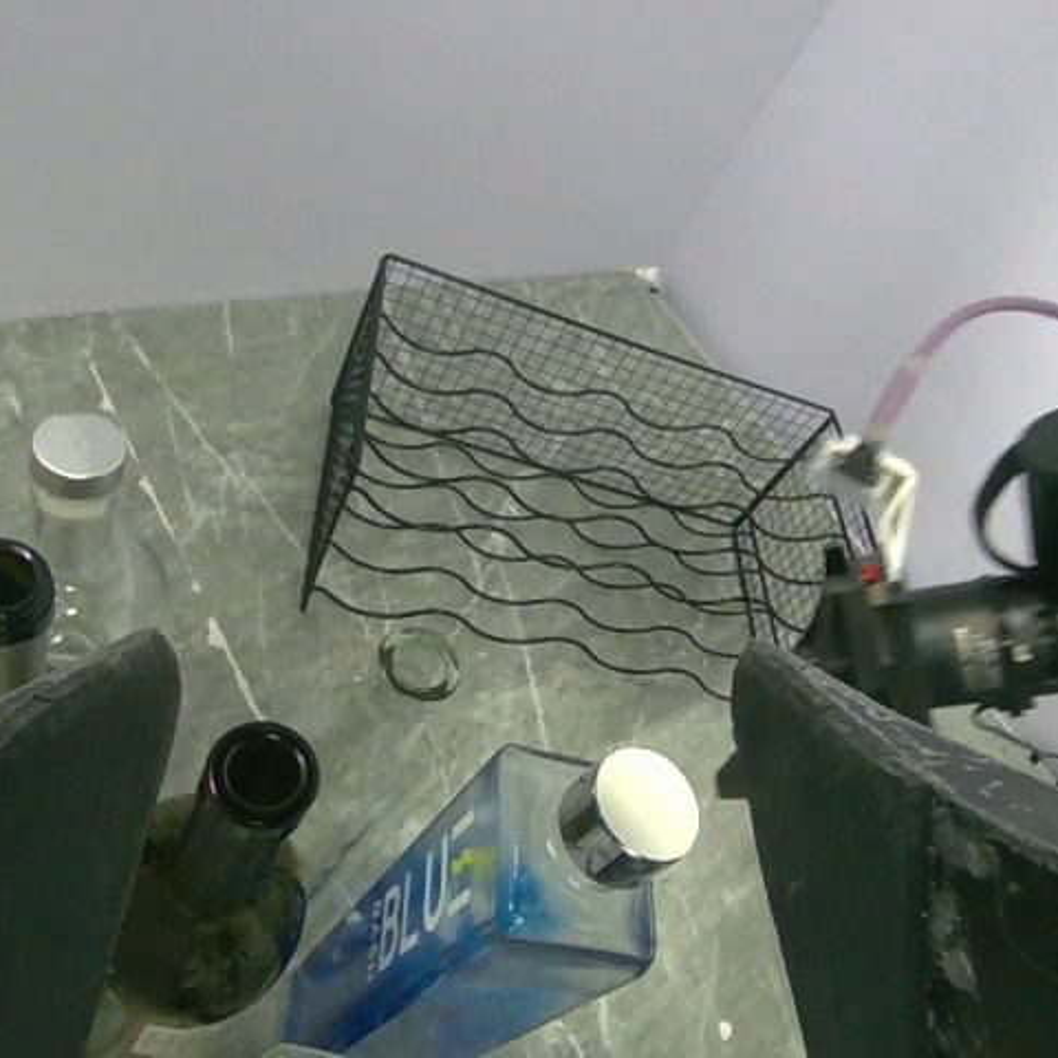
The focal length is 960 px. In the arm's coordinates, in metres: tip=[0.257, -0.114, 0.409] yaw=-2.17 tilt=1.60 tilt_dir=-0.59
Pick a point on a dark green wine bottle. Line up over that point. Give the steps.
Dark green wine bottle: at (208, 937)
Spot straight below the gripper: (206, 999)
Error right in the picture ≈ -0.005 m
Error up in the picture ≈ 0.015 m
Picture right, in the arm's axes = (cos(yaw), sin(yaw)) = (cos(-2.17), sin(-2.17)) = (-0.564, -0.826)
Picture up, in the arm's axes = (-sin(yaw), cos(yaw)) = (0.826, -0.564)
Move = error right * picture right + error up * picture up = -0.005 * (-0.564, -0.826) + 0.015 * (0.826, -0.564) = (0.015, -0.004) m
Target = tip + move = (0.257, -0.114) + (0.015, -0.004) = (0.272, -0.118) m
Length of the move = sqrt(0.015^2 + (-0.004)^2) = 0.016 m
Lined up before moving (within 0.02 m)? 0.016 < 0.02, so yes
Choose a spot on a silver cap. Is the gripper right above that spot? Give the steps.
Silver cap: at (631, 803)
Spot straight below the gripper: (206, 999)
Error right in the picture ≈ 0.085 m
Error up in the picture ≈ 0.029 m
Picture right, in the arm's axes = (cos(yaw), sin(yaw)) = (cos(-2.17), sin(-2.17)) = (-0.564, -0.826)
Picture up, in the arm's axes = (-sin(yaw), cos(yaw)) = (0.826, -0.564)
Move = error right * picture right + error up * picture up = 0.085 * (-0.564, -0.826) + 0.029 * (0.826, -0.564) = (-0.024, -0.087) m
Target = tip + move = (0.257, -0.114) + (-0.024, -0.087) = (0.233, -0.201) m
Length of the move = sqrt((-0.024)^2 + (-0.087)^2) = 0.090 m
Lined up (within 0.02 m)? 0.090 >= 0.02, so no
